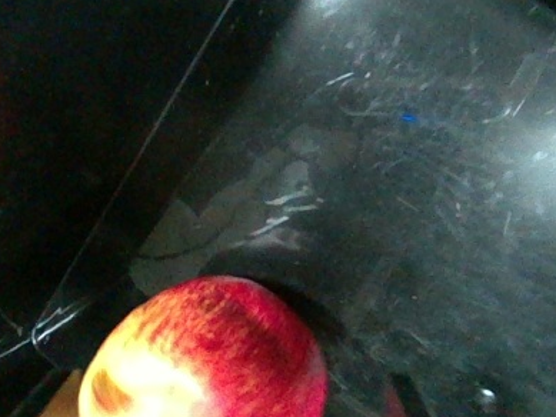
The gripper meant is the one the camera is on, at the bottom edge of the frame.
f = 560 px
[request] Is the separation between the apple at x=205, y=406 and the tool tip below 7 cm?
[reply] yes
